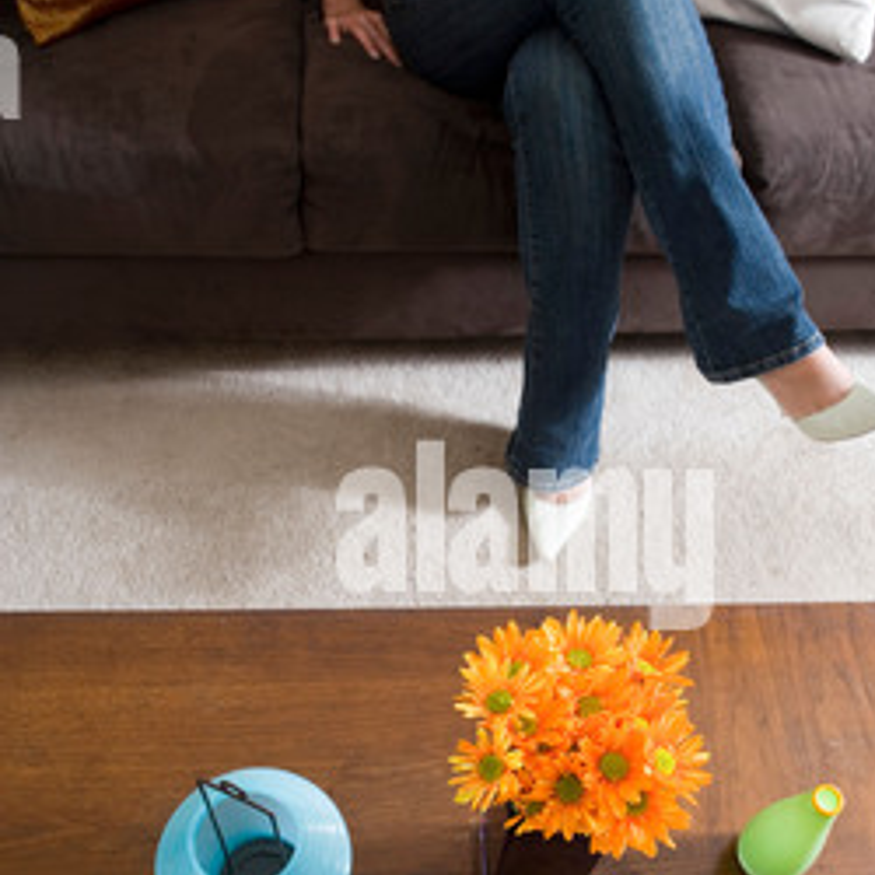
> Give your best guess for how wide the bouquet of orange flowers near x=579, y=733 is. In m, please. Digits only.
0.195
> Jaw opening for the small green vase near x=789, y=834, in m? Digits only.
0.060
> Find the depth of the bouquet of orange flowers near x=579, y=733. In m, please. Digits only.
1.027
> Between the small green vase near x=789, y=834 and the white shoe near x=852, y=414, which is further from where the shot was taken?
white shoe
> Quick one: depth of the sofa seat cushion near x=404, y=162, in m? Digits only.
1.764
